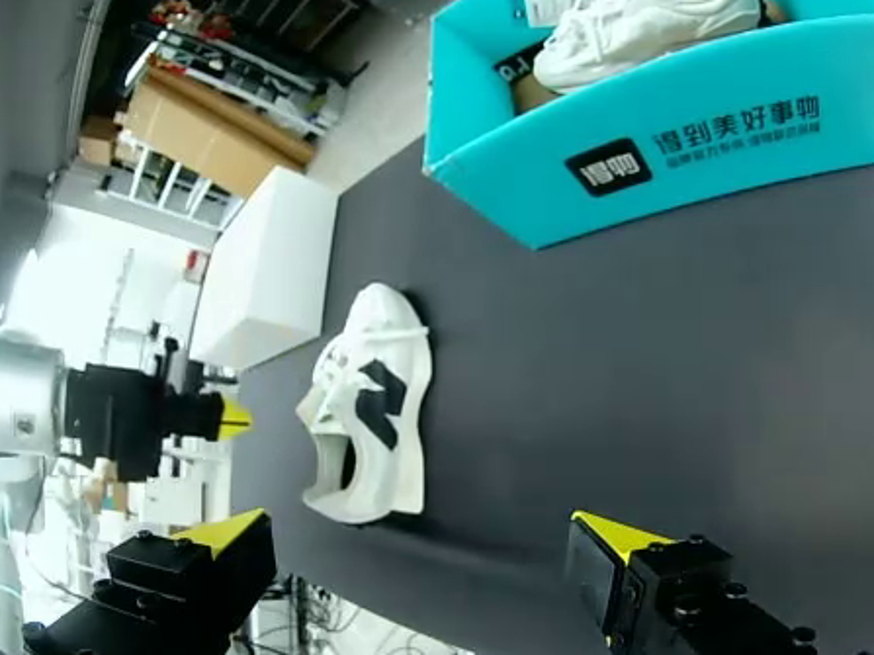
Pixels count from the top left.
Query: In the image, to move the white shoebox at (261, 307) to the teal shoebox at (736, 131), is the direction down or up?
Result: up
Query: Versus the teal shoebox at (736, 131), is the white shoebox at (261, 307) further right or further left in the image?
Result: left
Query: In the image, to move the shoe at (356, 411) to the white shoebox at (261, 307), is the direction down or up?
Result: up
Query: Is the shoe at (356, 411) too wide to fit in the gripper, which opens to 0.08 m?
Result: yep
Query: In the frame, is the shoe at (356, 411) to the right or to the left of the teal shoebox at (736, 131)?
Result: left
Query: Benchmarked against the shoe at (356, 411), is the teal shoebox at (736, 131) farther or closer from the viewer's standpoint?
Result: closer
